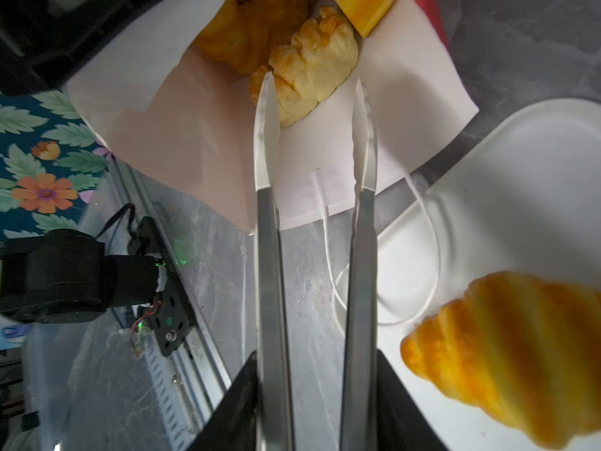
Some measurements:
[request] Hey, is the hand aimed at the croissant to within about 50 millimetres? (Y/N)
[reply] N
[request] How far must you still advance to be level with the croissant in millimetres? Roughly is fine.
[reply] About 19 millimetres
